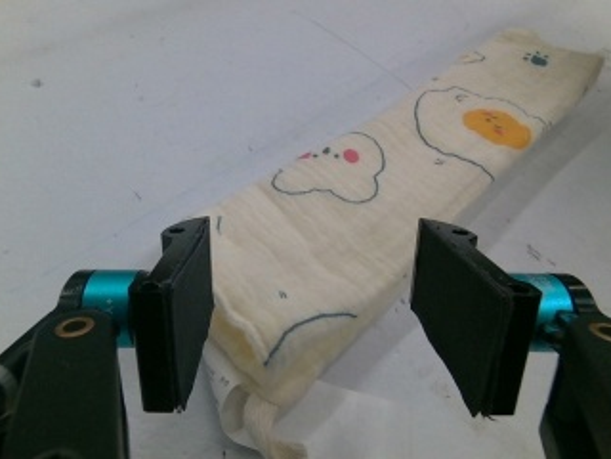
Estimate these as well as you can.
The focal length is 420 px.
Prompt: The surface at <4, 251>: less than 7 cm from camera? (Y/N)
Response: N

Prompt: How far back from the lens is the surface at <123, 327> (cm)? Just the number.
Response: 7.5

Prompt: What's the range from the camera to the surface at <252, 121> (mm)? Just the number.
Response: 238

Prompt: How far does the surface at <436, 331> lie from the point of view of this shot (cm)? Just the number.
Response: 9.2

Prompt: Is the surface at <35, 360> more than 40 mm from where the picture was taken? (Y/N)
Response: Y

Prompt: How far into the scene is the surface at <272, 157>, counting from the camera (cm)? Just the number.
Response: 22.5

